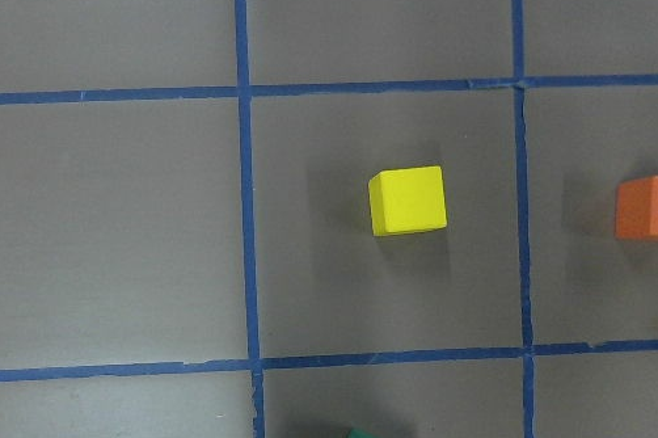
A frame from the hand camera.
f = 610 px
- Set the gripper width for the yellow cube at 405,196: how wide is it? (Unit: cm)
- Around 5.9 centimeters, I'd say.
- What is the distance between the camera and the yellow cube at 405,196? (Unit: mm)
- 484 millimeters from the camera.
